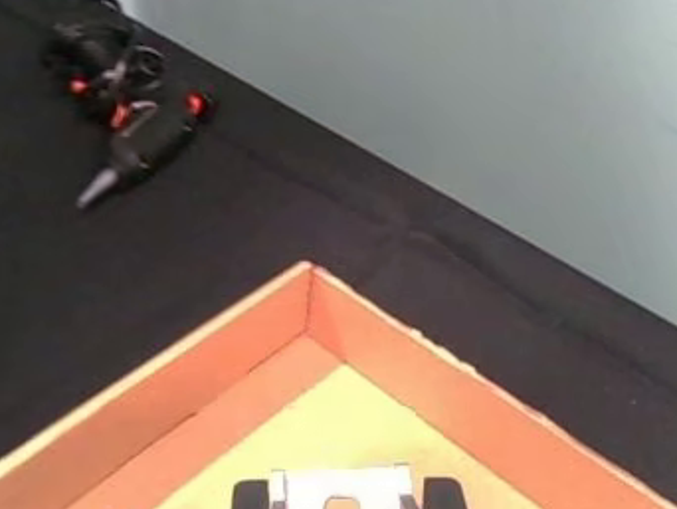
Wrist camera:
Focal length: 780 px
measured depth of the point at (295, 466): 12 inches.
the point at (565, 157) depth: 27 inches.
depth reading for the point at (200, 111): 18 inches.
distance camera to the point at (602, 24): 24 inches.
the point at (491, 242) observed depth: 16 inches.
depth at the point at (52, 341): 13 inches.
